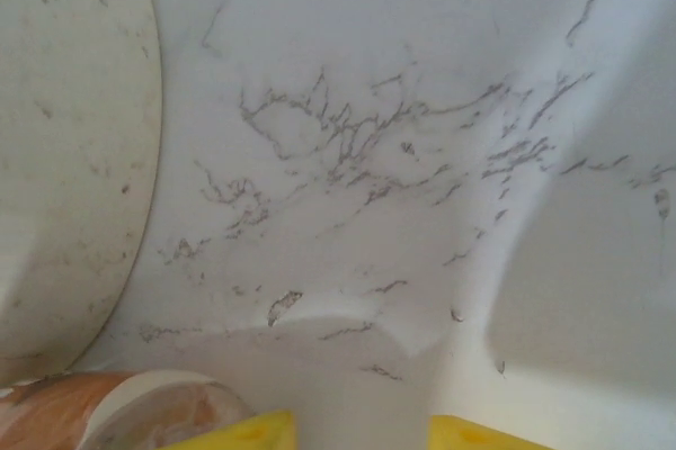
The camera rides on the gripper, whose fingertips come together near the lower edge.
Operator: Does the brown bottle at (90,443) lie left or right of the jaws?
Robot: left
